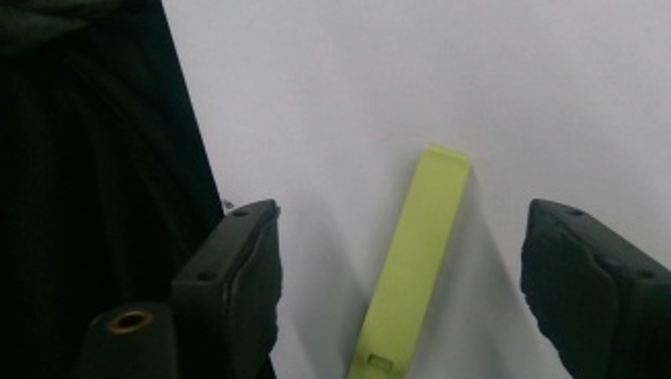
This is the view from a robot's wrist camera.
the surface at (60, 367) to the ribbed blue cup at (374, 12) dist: not in this picture
measured distance the surface at (314, 316) to the surface at (273, 193): 3.6 cm
depth to the surface at (520, 255): 11.2 cm
